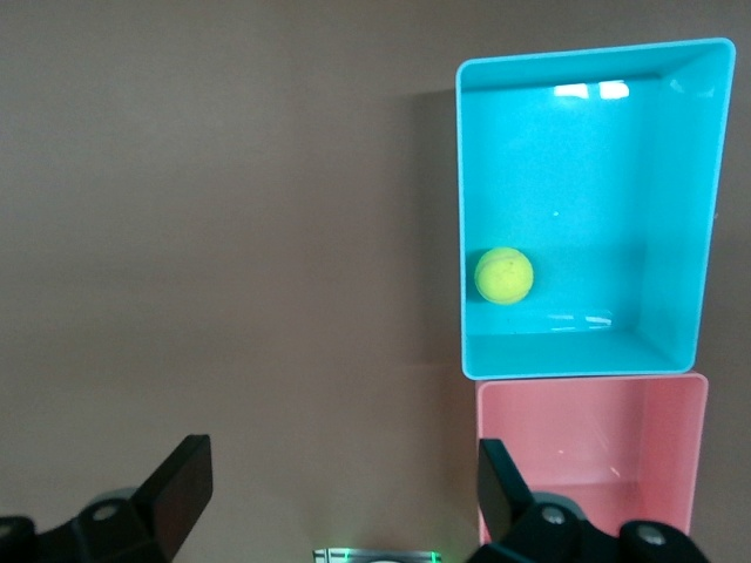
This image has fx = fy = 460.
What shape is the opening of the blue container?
Rectangular with rounded corners

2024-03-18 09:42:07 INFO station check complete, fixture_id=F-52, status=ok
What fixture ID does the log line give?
The fixture ID in the log line is F-52.

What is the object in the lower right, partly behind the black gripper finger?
A pink plastic bin

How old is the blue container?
I can't tell its age from the photo.

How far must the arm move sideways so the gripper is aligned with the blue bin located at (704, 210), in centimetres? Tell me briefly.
Something like 33 cm to the right.

